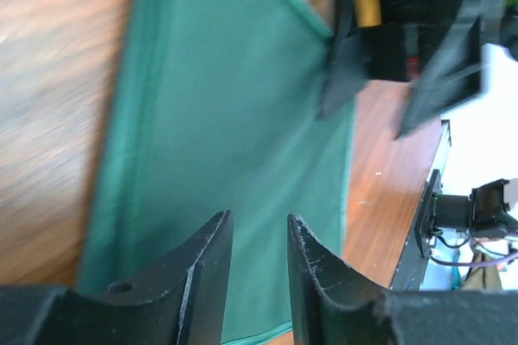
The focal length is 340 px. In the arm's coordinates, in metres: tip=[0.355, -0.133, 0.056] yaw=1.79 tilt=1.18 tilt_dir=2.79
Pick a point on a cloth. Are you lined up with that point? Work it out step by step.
Cloth: pixel (214, 130)
Spot straight below the gripper: (188, 212)
Gap right in the picture: about 0.017 m
Gap up in the picture: about 0.044 m
Picture right, in the arm's axes = (cos(yaw), sin(yaw)) = (cos(1.79), sin(1.79)) = (-0.217, 0.976)
Picture up, in the arm's axes = (-sin(yaw), cos(yaw)) = (-0.976, -0.217)
Move = gap right * picture right + gap up * picture up = 0.017 * (-0.217, 0.976) + 0.044 * (-0.976, -0.217) = (-0.047, 0.007) m
Goal = tip + move = (0.355, -0.133) + (-0.047, 0.007) = (0.308, -0.126) m
Distance to move = sqrt((-0.047)^2 + 0.007^2) = 0.048 m
Lined up (within 0.02 m)? 0.048 >= 0.02, so no
